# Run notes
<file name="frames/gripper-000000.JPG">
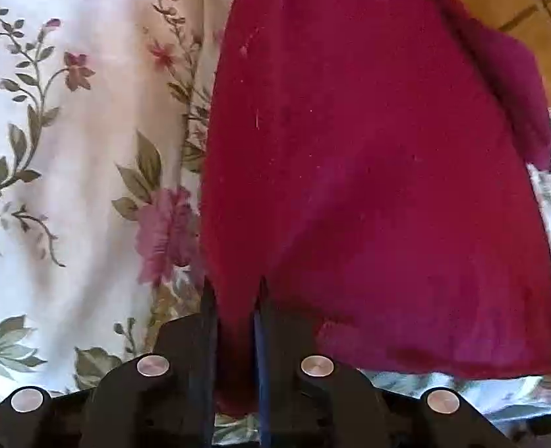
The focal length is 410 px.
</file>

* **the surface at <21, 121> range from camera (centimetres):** 12
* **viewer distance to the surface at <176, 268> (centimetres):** 15
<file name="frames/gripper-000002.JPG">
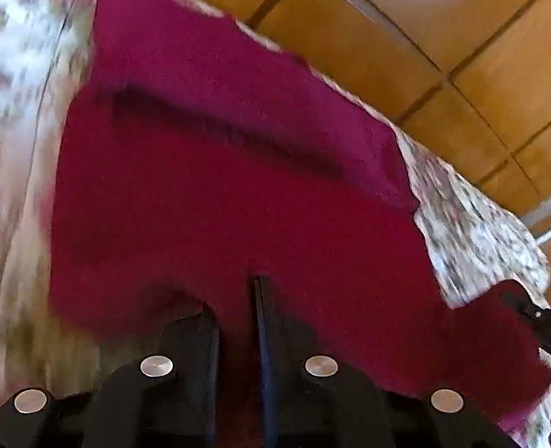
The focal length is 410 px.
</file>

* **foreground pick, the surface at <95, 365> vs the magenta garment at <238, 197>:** surface at <95, 365>
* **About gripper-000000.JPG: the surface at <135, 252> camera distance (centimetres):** 14
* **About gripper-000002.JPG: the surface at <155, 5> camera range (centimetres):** 32
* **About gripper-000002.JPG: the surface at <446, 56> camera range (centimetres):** 69
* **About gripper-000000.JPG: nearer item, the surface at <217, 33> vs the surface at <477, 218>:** surface at <217, 33>
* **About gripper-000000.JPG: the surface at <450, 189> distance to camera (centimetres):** 25
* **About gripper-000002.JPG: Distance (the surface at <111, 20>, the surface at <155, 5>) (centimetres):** 6
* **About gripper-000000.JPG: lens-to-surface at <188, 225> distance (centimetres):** 15
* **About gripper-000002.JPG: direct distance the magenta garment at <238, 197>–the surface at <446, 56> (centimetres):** 61
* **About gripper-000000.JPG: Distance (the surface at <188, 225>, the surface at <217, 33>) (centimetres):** 11
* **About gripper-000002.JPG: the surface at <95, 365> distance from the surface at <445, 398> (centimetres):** 15
